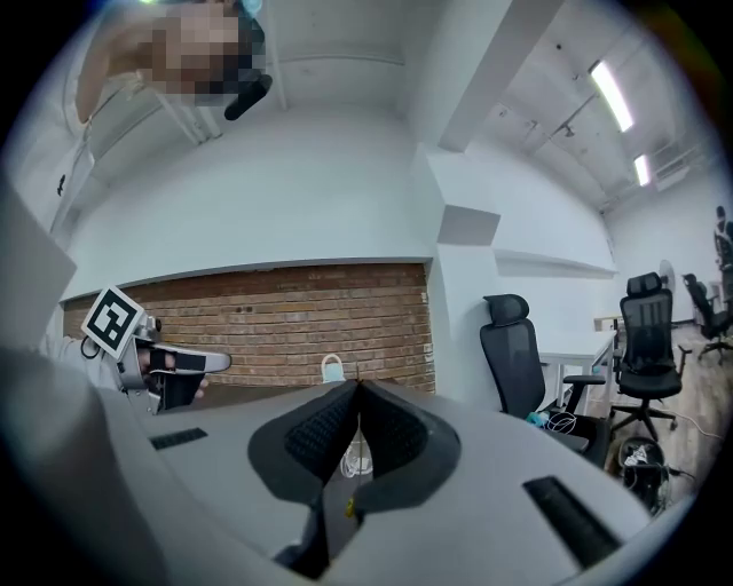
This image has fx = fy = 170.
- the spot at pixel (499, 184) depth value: 113 cm
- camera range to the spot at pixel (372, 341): 93 cm
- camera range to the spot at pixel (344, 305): 95 cm
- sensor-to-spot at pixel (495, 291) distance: 86 cm
